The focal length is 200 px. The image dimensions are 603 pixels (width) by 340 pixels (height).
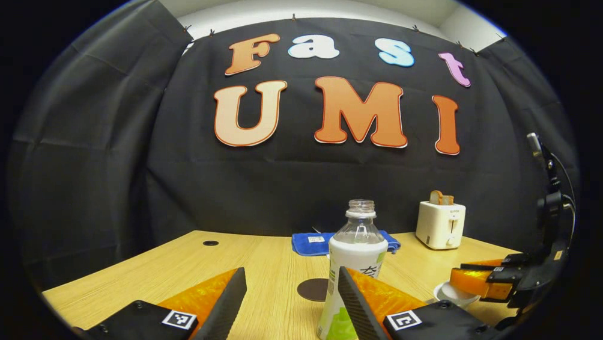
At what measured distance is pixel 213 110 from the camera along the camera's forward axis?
2.338 ft

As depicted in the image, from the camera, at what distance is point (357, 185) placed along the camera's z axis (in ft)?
2.172

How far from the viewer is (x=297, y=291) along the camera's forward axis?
0.282 m

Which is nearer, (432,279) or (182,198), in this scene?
(432,279)

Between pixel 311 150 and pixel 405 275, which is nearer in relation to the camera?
pixel 405 275

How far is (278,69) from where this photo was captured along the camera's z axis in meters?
0.732

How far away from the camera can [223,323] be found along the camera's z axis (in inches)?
2.54

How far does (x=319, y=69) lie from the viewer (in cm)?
72.3

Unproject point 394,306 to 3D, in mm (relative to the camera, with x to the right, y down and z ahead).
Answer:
(53, 81, 70)

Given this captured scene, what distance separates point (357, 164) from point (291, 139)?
0.828 feet

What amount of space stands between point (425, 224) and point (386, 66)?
784 millimetres

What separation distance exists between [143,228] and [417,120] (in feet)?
4.202

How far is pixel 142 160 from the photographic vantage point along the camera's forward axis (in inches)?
24.67

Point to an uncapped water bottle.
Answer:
(354, 253)

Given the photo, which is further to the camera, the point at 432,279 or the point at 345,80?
the point at 345,80

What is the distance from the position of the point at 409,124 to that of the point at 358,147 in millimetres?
269

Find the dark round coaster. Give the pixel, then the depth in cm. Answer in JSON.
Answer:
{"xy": [313, 289], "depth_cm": 28.9}

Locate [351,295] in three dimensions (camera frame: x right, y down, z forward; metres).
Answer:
(0.034, 0.091, 0.096)

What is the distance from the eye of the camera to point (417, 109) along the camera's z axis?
68.9 centimetres
